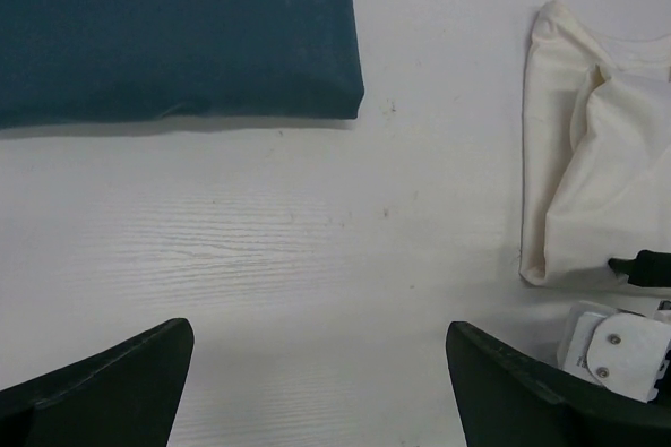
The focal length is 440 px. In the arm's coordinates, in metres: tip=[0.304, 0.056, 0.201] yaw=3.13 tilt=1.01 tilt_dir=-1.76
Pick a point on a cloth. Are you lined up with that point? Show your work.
Cloth: at (612, 118)
Spot straight below the gripper: (263, 326)
Offset right in the picture: about 0.269 m
Offset up in the picture: about 0.166 m
Picture right, in the arm's axes = (cos(yaw), sin(yaw)) = (cos(3.13), sin(3.13)) = (-1.000, 0.012)
Picture up, in the arm's axes = (-sin(yaw), cos(yaw)) = (-0.012, -1.000)
Move = offset right * picture right + offset up * picture up = 0.269 * (-1.000, 0.012) + 0.166 * (-0.012, -1.000) = (-0.271, -0.163) m
New position = tip + move = (0.304, 0.056) + (-0.271, -0.163) = (0.033, -0.107) m
Length of the move = sqrt((-0.271)^2 + (-0.163)^2) = 0.316 m
Lined up (within 0.02 m)? 0.316 >= 0.02, so no
